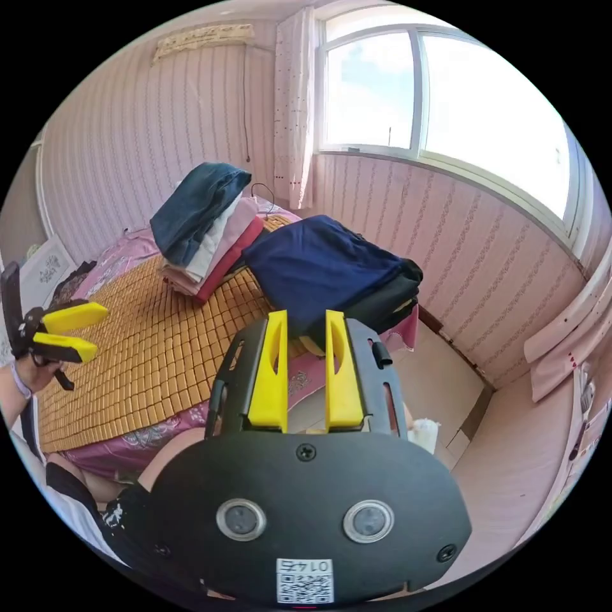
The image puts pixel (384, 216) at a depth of 99.2 cm.
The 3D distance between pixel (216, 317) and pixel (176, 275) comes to 14.3 cm.
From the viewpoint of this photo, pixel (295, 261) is 30.0 cm away.
